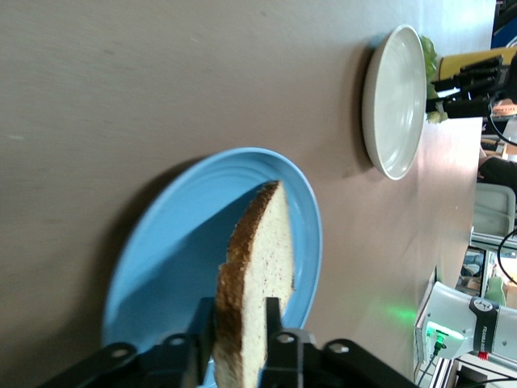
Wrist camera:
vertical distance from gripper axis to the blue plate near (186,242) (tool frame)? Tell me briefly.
Nudge it 0.029 meters up.

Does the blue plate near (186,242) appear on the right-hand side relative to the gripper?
no

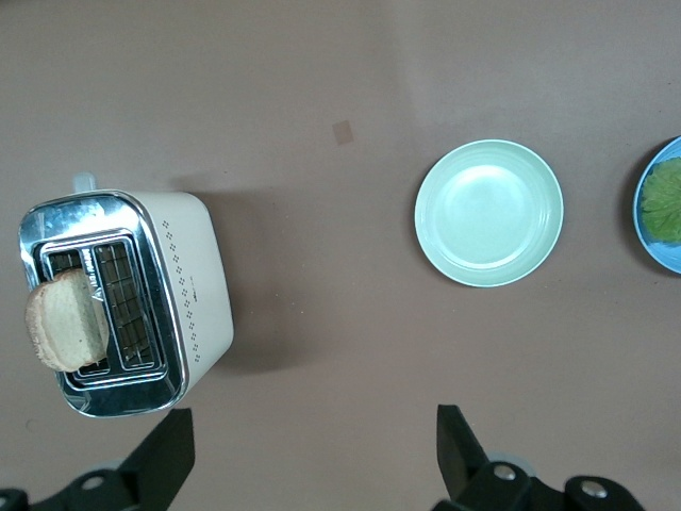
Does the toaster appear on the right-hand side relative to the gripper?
no

